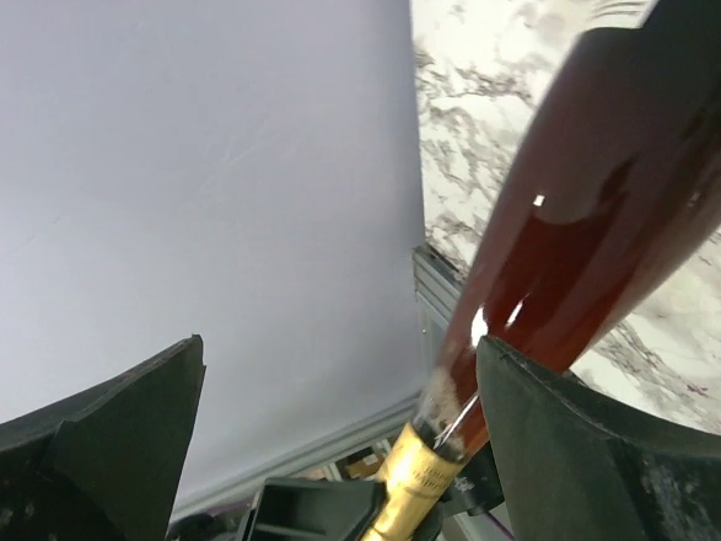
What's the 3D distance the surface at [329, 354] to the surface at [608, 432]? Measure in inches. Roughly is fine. 26 inches
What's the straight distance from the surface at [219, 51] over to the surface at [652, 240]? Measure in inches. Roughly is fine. 17 inches
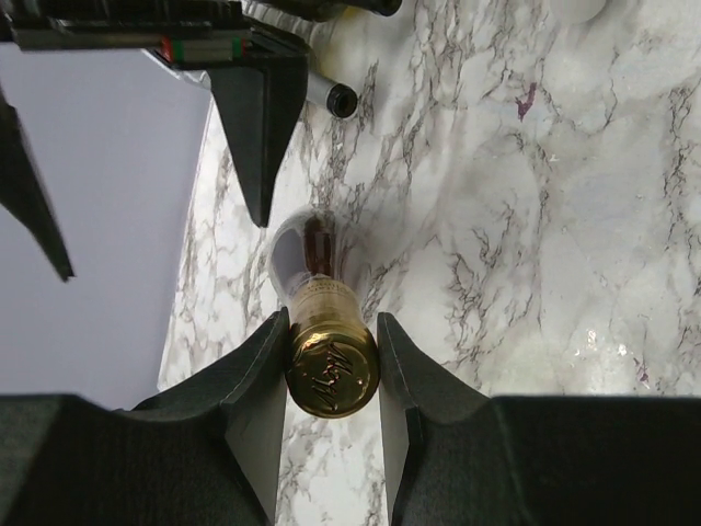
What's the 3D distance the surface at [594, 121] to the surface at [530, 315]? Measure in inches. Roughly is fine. 6 inches
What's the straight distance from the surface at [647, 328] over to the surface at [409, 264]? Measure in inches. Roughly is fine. 7 inches
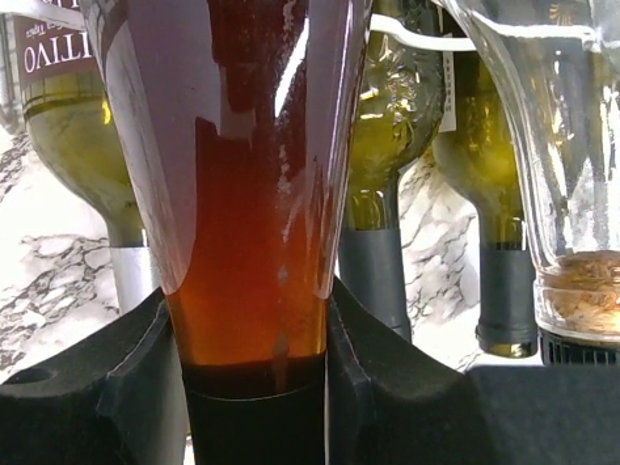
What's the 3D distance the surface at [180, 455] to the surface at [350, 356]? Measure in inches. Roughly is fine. 2 inches
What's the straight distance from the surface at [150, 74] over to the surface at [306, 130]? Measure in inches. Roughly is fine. 1 inch
